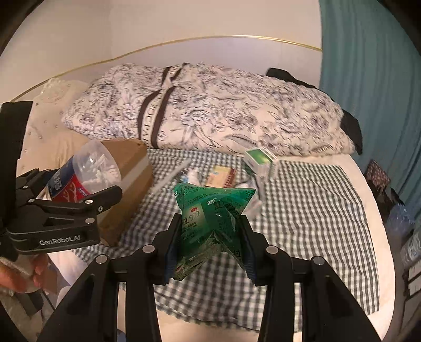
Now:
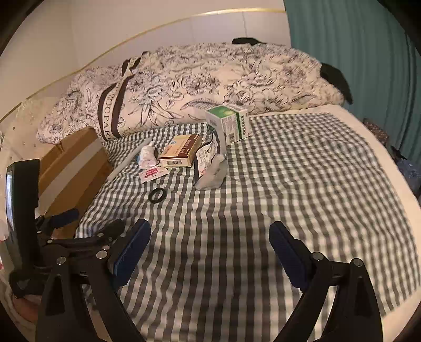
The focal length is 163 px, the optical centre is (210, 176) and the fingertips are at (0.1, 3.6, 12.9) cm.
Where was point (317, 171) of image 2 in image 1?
[319, 218]
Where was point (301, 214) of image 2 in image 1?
[303, 247]
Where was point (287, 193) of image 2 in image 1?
[297, 232]
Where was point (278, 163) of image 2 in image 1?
[293, 207]
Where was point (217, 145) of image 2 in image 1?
[255, 188]
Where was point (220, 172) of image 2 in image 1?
[255, 209]
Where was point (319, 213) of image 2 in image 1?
[314, 248]
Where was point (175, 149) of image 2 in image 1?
[219, 181]
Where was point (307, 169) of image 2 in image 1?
[313, 216]
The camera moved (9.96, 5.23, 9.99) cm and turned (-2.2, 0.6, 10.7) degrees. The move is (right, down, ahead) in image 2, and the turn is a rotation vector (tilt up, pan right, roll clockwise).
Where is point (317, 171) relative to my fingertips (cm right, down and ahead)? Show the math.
Match in image 1: (319, 218)
Lens distortion: too large to triangulate
Estimated depth: about 25.8 cm
Right of the camera: about 20.0 cm
Down from the camera: about -0.9 cm
From the fingertips = (right, down, depth) - fingertips = (20.0, -0.9, 25.8) - (0.1, 3.6, 12.9) = (19.9, -4.5, 12.9) cm
Between the fingers? no
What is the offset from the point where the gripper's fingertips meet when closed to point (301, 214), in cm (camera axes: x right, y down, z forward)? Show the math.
Match in image 1: (303, 247)
Lens distortion: too large to triangulate
Estimated depth: about 21.1 cm
Right of the camera: about 13.6 cm
Down from the camera: about 5.7 cm
From the fingertips = (right, down, depth) - fingertips = (13.6, 5.7, 21.1) - (0.1, 3.6, 12.9) = (13.5, 2.1, 8.2) cm
Between the fingers? no
